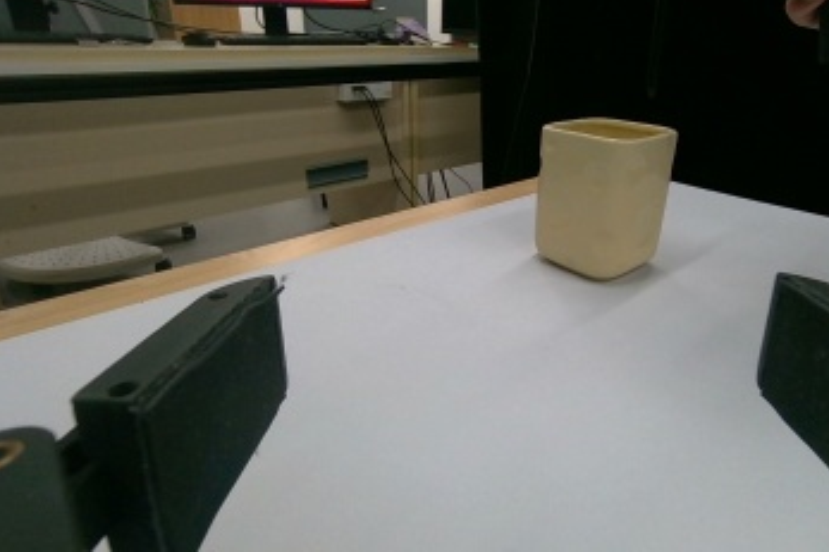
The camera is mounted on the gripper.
(1) Would you say the cup is wider than 58 mm? (Y/N)
Solution: Y
